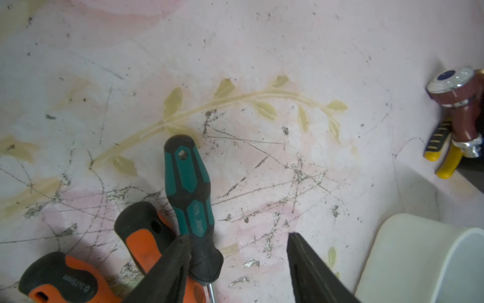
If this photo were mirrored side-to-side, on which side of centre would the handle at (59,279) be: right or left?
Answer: right
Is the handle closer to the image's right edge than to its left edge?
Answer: no
